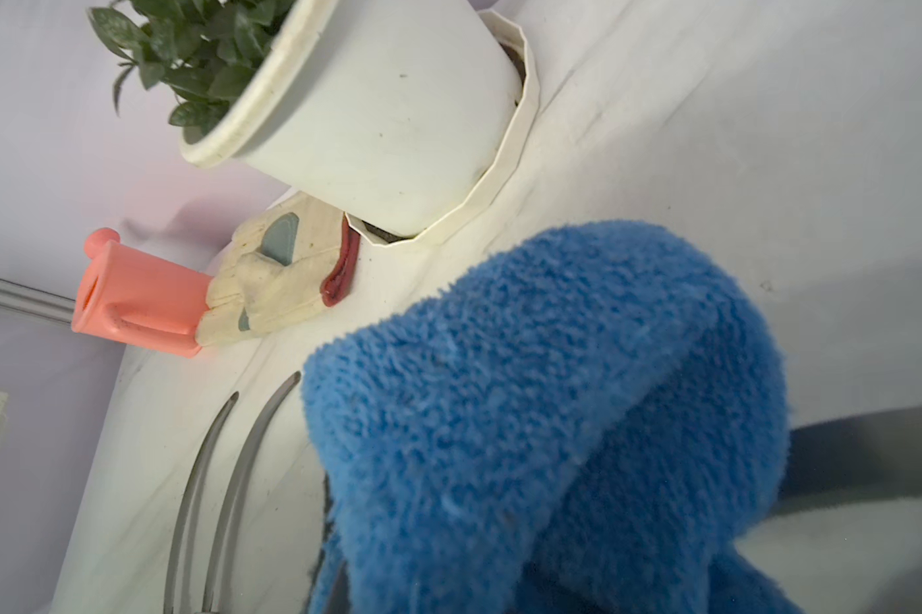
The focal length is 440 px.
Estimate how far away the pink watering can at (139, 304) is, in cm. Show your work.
Real span ≈ 9.4 cm
Endpoints: (131, 344), (151, 256)
Apparent span = √((151 − 131)² + (344 − 256)²) = 90 px
Depth = focal length × real span / apparent span = 440 × 9.4 / 90 = 46.0 cm
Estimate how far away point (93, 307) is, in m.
0.433
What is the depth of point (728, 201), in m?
0.171
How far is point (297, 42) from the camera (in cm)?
16.0
